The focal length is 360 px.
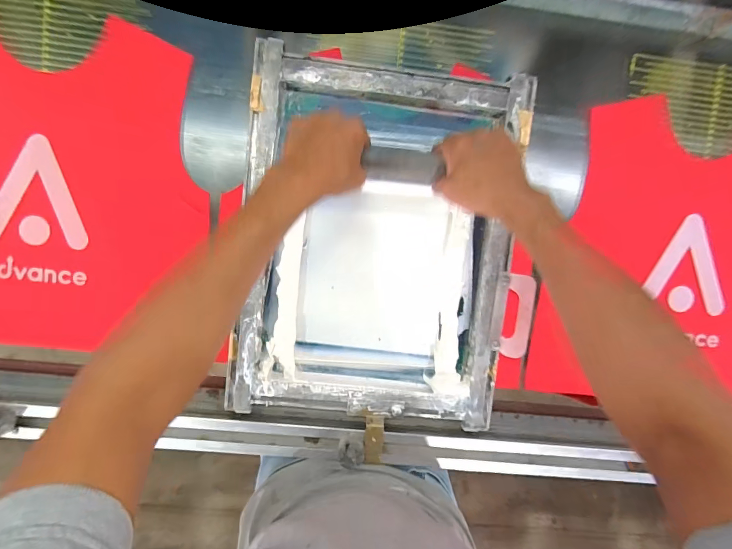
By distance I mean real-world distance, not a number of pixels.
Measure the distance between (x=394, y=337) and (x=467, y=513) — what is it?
4.026 feet

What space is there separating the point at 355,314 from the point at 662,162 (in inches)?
20.83

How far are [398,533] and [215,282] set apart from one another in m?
0.28

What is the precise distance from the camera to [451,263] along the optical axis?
559 millimetres

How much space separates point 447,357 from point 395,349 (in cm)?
8.1

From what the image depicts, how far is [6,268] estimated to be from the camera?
524 mm

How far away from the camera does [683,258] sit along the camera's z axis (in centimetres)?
57.8

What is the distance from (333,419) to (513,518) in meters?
1.25

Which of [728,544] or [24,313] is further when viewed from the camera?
[24,313]

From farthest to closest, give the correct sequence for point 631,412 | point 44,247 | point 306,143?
point 44,247, point 306,143, point 631,412

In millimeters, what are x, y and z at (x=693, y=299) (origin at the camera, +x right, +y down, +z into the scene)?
(527, 40, 585)

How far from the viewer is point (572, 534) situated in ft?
4.34

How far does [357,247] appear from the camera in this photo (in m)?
0.56

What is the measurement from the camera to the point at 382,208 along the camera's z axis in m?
0.55

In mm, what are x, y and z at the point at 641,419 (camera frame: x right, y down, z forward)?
(217, 114, 286)

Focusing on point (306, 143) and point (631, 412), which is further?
point (306, 143)

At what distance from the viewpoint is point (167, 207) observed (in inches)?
21.33

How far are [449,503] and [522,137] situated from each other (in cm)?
56.9

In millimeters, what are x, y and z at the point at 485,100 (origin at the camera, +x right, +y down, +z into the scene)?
(170, -248, 516)

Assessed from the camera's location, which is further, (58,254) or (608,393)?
(58,254)

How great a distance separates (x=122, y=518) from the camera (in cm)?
20.5

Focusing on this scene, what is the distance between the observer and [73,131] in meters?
0.52

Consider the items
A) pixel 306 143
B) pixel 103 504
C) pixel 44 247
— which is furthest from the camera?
pixel 44 247
